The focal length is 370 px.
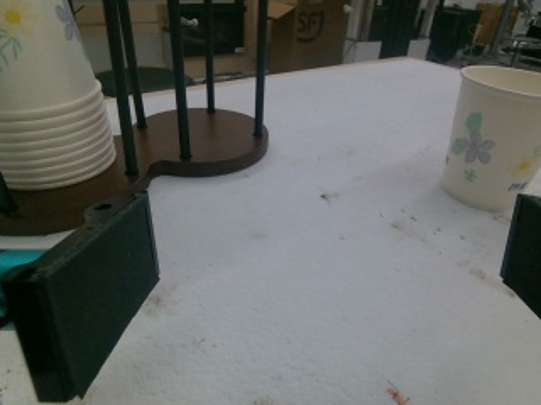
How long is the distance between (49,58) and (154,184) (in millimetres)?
89

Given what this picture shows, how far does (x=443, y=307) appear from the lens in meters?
0.165

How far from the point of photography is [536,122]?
0.196 m

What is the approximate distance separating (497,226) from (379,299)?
4.38 inches

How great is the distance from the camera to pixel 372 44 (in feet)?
7.093

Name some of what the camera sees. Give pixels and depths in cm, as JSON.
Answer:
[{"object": "cup", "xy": [509, 137], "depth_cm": 20.6}]

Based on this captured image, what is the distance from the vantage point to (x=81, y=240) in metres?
0.068

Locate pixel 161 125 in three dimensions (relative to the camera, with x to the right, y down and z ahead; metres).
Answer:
(-0.086, -0.061, 0.298)

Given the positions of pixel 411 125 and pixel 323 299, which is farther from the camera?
pixel 411 125

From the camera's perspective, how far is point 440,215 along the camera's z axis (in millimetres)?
230

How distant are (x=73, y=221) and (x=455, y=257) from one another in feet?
0.681

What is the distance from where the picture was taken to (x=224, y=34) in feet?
8.759

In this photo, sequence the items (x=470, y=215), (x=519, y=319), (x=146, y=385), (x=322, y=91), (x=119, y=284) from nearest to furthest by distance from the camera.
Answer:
(x=119, y=284) → (x=146, y=385) → (x=519, y=319) → (x=470, y=215) → (x=322, y=91)

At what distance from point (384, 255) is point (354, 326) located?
2.11 inches

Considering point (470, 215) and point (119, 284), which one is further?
point (470, 215)

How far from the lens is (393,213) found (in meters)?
0.230

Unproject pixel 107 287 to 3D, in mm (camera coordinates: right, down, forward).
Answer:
(-32, 17, 73)

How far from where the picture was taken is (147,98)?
0.382 meters
